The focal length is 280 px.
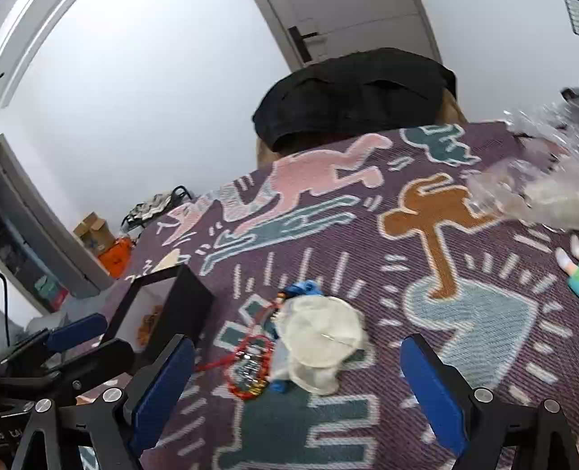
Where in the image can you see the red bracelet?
(249,365)

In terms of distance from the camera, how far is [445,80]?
0.50 metres

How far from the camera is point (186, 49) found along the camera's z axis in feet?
4.40

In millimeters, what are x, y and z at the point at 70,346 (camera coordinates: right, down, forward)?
(-178, 83, 156)

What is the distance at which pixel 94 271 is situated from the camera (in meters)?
2.34

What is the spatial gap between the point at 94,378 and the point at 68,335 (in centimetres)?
9.6

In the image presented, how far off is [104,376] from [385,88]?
64.7cm

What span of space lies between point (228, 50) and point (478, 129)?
4.998ft

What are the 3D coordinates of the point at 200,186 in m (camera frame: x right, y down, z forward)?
(-0.648, -0.365, 1.943)

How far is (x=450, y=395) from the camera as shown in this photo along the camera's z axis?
63mm

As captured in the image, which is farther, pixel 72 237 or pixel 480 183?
pixel 72 237

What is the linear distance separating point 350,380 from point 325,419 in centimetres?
3.5

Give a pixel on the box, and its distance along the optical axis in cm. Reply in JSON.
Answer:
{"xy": [179, 307], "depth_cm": 26.3}

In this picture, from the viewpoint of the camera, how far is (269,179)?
0.48 m

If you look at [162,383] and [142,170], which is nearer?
[162,383]

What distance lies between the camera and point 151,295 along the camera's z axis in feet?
1.11

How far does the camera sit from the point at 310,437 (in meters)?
0.15

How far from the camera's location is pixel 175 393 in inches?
3.31

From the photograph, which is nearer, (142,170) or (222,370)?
(222,370)

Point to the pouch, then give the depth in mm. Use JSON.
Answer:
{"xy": [320, 335], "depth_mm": 200}
